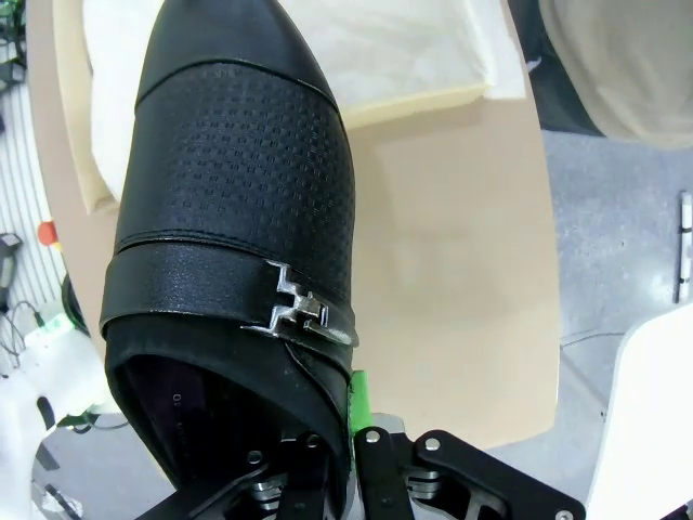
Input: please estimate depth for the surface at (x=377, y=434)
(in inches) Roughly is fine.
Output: Roughly 4 inches.
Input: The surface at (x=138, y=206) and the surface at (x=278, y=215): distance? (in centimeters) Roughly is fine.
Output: Roughly 4 centimeters.
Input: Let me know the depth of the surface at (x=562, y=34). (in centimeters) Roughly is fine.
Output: Roughly 38 centimeters.
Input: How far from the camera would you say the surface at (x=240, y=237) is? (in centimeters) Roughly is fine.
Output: Roughly 10 centimeters.
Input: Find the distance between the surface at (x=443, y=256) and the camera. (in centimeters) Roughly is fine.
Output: Roughly 40 centimeters.
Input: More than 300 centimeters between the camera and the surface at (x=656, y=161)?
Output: Nope.
